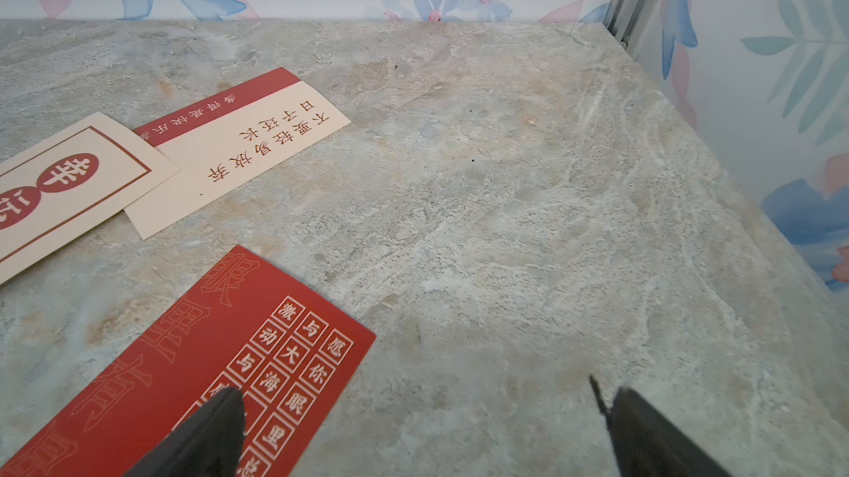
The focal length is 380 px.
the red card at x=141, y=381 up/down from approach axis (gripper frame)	down: 5.4cm
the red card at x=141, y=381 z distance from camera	16.4cm
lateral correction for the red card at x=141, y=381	left
